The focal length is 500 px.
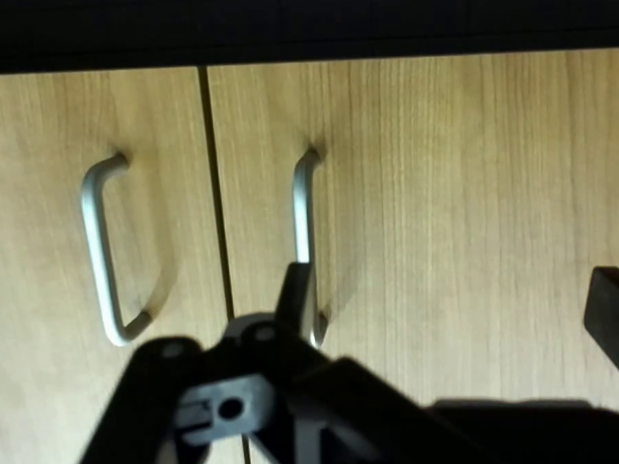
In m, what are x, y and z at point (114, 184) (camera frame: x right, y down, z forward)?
(-0.106, -0.026, 0.289)

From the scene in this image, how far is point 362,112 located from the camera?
251 millimetres

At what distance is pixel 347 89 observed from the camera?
0.817ft

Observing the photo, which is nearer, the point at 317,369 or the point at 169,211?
the point at 317,369

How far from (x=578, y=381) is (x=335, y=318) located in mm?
142

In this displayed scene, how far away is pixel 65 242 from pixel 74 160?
0.165 feet

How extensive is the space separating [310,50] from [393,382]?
1.257ft

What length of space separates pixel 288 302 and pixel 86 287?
22.2 centimetres

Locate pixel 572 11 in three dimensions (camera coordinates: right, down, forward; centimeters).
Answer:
(26.3, -22.1, 47.9)

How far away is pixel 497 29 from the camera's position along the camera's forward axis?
0.500 m

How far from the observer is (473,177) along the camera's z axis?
0.249 meters

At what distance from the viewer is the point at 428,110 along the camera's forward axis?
24.4cm

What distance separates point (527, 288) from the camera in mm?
261

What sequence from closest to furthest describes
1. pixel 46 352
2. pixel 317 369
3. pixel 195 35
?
pixel 317 369 < pixel 46 352 < pixel 195 35

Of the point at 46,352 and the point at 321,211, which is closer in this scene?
the point at 321,211

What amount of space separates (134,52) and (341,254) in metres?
0.434

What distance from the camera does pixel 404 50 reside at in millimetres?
520

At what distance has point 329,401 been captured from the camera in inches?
3.39

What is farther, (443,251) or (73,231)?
(73,231)

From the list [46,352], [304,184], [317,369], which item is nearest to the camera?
[317,369]

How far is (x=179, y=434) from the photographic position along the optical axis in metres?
0.092

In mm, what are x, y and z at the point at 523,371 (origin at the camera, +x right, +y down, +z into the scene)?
(121, 79, 275)
